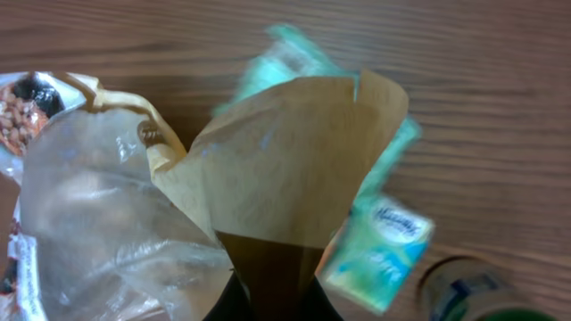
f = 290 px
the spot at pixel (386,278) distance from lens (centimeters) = 19.8
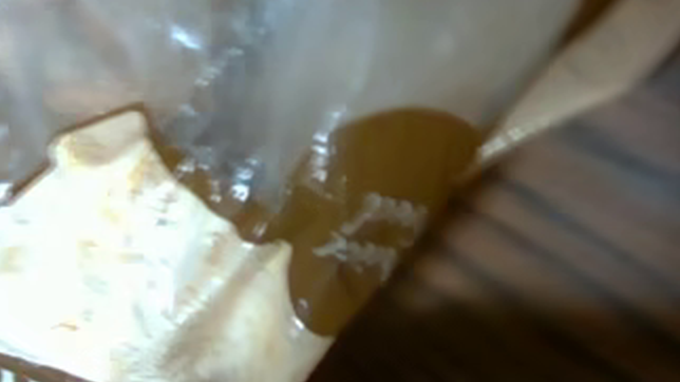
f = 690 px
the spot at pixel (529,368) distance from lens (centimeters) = 9.0
